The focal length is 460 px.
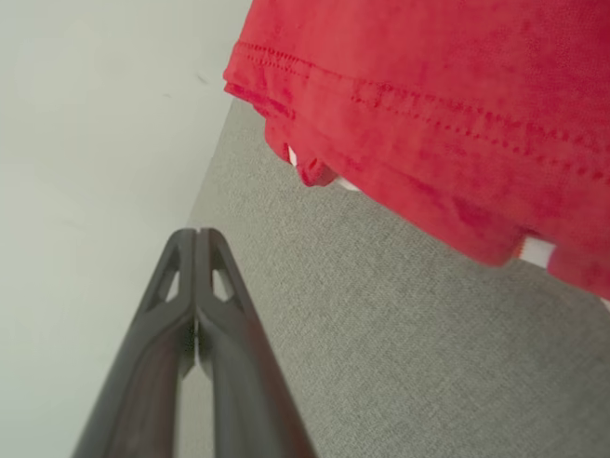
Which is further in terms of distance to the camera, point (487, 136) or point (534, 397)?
point (534, 397)

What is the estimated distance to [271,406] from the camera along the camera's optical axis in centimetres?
6.3

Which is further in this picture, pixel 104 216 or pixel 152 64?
pixel 104 216

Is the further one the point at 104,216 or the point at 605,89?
the point at 104,216

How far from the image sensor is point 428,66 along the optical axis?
107 millimetres

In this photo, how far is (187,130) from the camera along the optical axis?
588 mm

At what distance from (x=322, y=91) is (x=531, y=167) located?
67mm

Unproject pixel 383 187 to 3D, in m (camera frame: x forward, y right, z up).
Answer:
(0.116, 0.019, 0.010)

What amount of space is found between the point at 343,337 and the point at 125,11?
45.2cm

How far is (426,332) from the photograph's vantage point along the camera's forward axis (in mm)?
177

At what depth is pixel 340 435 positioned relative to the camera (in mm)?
205

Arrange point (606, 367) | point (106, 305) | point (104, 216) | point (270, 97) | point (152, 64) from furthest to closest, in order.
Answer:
point (106, 305) > point (104, 216) > point (152, 64) > point (270, 97) > point (606, 367)

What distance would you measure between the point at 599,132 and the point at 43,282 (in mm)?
760

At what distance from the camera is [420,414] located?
0.175 meters

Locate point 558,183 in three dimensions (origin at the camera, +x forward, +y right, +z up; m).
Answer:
(0.088, 0.043, 0.008)

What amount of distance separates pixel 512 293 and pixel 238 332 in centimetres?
10.7

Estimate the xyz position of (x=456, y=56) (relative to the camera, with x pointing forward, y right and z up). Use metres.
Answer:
(0.102, 0.032, 0.037)

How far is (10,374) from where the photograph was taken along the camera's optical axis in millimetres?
783

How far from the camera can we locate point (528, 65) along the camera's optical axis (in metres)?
0.092

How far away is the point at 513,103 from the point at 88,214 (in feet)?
2.086

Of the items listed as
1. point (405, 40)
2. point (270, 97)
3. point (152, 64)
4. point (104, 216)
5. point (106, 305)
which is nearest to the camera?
point (405, 40)

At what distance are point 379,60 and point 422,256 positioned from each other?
8.6cm

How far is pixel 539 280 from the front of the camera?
0.484 feet
